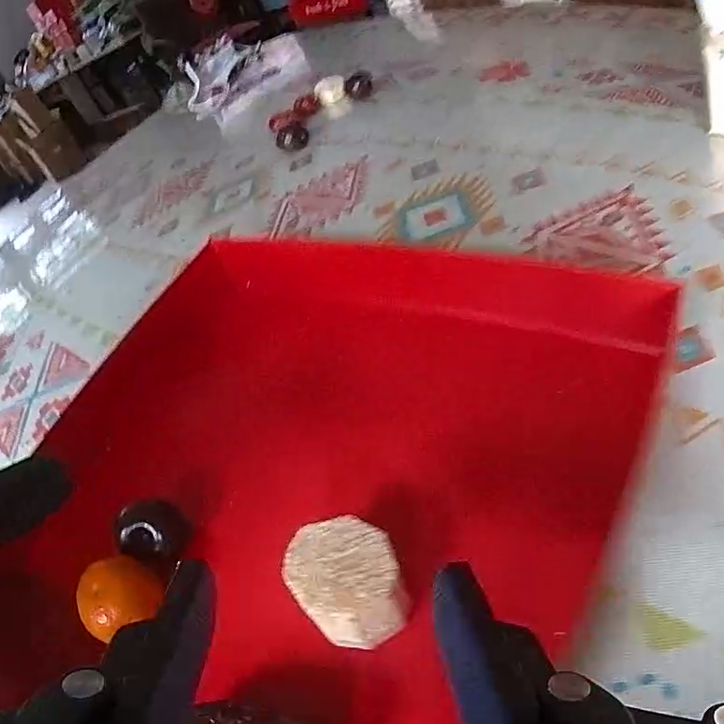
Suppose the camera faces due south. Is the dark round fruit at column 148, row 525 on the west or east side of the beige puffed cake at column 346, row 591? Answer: east
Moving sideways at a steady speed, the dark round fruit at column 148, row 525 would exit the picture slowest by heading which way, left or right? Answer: right
